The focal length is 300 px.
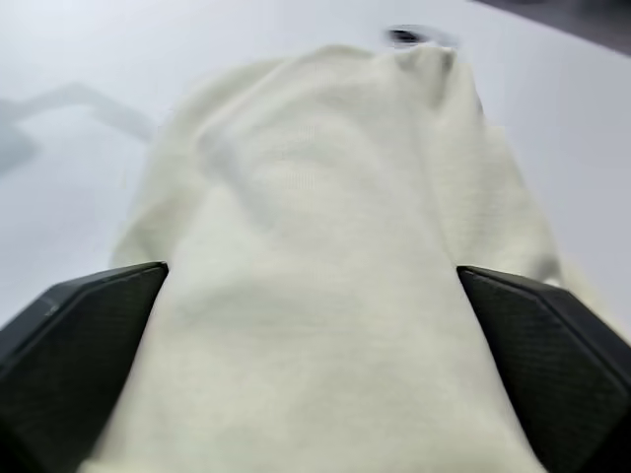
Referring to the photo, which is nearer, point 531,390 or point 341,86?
point 531,390

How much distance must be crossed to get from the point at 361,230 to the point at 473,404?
47 mm

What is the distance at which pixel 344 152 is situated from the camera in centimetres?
9.7

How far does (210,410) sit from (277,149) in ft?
0.251

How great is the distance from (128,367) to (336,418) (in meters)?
0.055

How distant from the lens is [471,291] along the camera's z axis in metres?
0.084

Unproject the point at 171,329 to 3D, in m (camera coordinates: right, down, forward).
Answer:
(-0.037, 0.020, 0.077)

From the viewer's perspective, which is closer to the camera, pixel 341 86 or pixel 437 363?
pixel 437 363

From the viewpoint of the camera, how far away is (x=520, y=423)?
2.67 inches

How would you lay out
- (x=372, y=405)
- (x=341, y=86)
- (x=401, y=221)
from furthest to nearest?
(x=341, y=86), (x=401, y=221), (x=372, y=405)

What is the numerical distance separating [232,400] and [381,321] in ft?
0.122

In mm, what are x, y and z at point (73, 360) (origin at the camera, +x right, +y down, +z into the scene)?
(-49, 22, 61)

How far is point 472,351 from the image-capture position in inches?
2.86

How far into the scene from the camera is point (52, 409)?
5.5 cm

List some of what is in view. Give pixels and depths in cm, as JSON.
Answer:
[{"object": "cloth", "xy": [325, 246], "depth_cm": 7.9}]

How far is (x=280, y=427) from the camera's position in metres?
0.061

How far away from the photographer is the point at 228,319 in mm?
74

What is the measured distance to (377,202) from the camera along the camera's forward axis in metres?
0.089
